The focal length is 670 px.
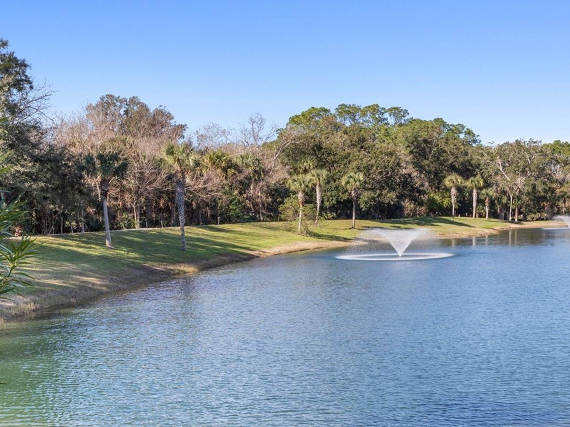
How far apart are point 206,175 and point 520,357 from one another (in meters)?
58.8

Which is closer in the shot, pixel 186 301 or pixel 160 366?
pixel 160 366

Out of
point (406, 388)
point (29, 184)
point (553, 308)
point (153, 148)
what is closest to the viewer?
point (406, 388)

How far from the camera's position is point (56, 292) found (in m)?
38.5

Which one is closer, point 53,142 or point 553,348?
point 553,348

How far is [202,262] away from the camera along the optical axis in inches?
2276

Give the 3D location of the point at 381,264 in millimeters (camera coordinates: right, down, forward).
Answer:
(8169, 4346, 56887)

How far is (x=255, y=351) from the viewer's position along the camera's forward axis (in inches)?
985

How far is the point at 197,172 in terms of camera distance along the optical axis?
78377 mm

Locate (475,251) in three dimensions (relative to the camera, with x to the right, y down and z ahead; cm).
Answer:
(1970, 392, 6920)

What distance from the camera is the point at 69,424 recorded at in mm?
17238

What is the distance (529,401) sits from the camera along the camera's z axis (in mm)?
18128

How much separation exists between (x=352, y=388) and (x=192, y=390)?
4.77 metres

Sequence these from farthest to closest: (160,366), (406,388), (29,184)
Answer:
1. (29,184)
2. (160,366)
3. (406,388)

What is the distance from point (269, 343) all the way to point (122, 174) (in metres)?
32.9

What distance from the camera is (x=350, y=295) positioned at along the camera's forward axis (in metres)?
39.4

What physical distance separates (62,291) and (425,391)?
26.0 meters

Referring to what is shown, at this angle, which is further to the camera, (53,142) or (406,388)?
(53,142)

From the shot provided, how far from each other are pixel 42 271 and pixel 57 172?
11146 mm

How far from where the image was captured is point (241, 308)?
116 feet

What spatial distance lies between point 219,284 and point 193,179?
34.1 m

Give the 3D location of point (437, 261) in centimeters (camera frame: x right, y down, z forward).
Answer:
(1351, 423, 5908)

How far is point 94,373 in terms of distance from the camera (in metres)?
22.4
